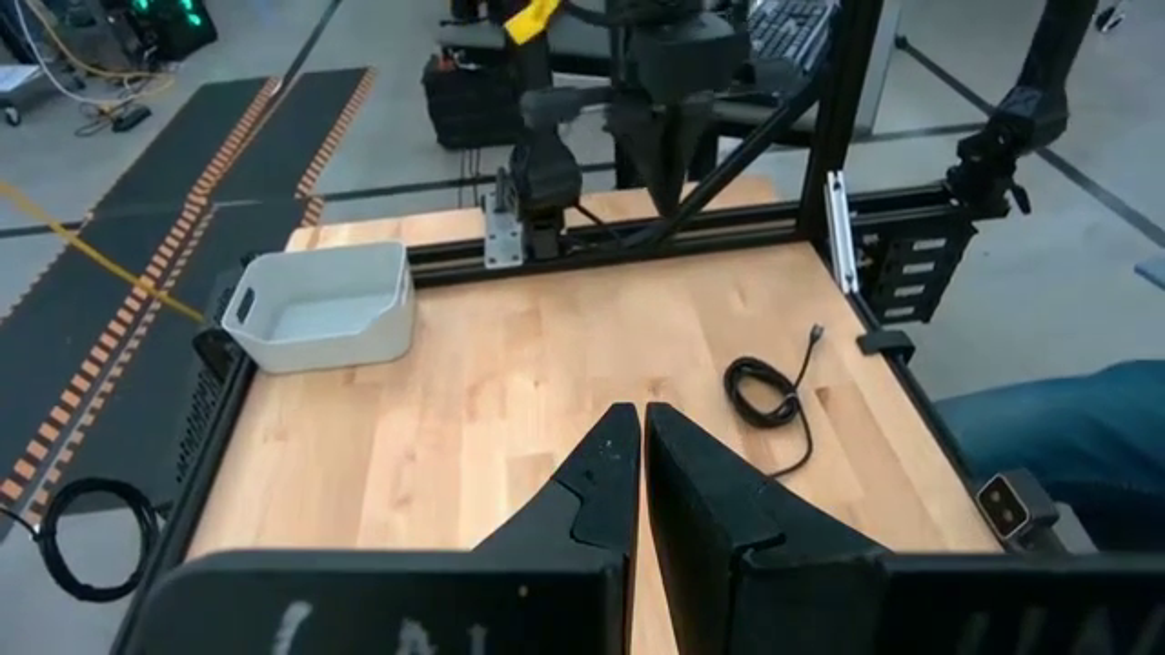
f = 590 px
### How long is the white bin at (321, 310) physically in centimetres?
20.8 cm.

